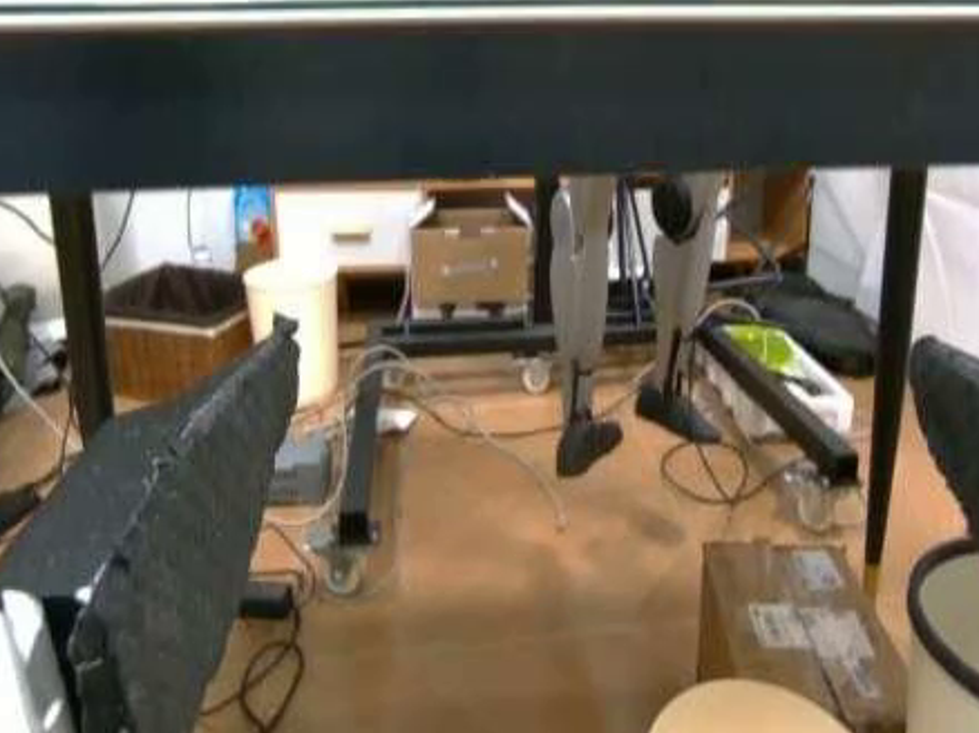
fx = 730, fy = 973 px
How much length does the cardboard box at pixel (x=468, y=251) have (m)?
0.35
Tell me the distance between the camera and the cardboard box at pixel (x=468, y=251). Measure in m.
2.16
